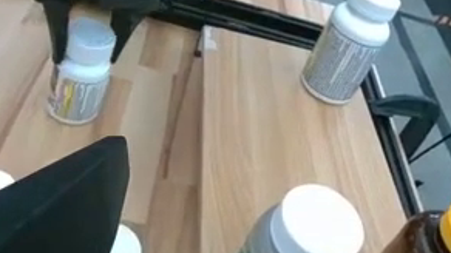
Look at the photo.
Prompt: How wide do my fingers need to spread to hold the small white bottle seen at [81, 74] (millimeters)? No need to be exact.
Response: It measures about 46 mm.

